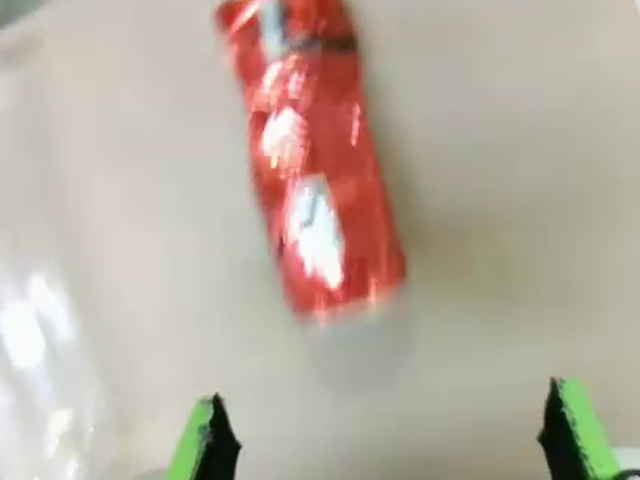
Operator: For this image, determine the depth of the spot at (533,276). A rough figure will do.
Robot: Approximately 0.25 meters
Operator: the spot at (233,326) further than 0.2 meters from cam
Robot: Yes
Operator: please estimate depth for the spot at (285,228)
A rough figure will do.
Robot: Approximately 0.20 meters
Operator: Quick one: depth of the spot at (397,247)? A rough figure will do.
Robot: Approximately 0.21 meters
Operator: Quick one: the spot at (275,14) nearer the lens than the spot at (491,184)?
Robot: Yes
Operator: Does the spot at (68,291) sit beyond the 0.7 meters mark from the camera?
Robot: No
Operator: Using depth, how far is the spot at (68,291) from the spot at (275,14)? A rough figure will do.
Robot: Approximately 0.17 meters
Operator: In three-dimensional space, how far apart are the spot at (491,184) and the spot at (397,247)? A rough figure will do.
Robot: Approximately 0.06 meters
